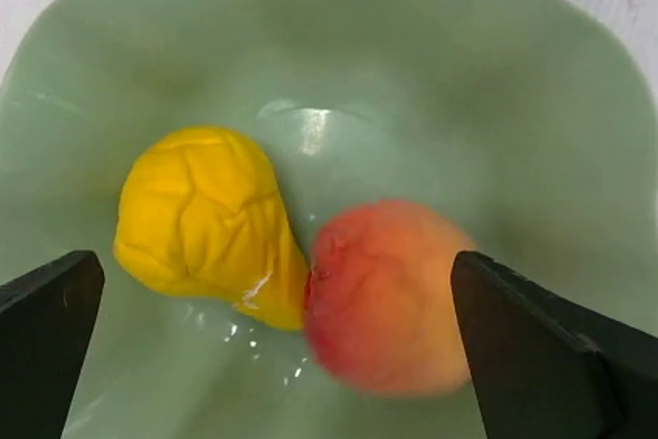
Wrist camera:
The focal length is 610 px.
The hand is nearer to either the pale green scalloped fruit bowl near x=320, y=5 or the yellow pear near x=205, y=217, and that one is the yellow pear.
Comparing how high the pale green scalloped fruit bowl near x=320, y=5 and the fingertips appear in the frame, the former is higher.
